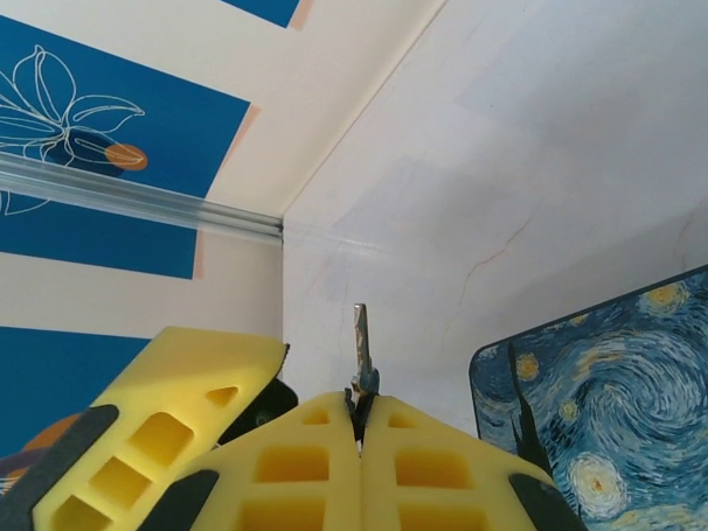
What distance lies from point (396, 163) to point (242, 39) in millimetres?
235

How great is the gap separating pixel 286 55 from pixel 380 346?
0.36 metres

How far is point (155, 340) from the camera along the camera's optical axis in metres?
0.12

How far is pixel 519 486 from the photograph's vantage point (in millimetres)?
62

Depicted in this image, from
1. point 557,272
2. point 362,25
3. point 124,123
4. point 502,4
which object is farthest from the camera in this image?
point 124,123

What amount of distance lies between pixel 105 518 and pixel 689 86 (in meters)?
0.32

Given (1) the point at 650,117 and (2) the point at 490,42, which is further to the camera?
(2) the point at 490,42

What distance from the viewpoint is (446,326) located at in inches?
15.15

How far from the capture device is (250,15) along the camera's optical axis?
19.82 inches

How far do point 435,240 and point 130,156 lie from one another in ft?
1.72

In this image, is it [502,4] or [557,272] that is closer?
[557,272]

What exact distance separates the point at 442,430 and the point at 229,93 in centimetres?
60.8

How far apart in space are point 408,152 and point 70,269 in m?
0.54

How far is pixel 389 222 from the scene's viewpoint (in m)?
0.49

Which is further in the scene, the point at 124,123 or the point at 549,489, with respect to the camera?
the point at 124,123

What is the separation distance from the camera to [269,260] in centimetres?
86.4

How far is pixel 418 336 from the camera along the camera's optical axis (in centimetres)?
41.5

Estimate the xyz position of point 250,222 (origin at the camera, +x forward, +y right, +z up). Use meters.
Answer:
(0.858, -0.193, 0.081)

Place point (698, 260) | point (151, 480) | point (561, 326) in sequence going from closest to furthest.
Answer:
point (151, 480) → point (561, 326) → point (698, 260)

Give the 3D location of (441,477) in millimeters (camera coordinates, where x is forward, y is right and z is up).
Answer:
(73, 14, -34)

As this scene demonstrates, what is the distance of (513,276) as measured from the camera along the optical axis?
0.33 meters

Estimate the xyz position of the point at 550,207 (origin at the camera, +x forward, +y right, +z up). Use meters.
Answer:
(0.311, 0.135, 0.040)

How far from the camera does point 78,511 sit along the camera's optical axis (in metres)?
0.10
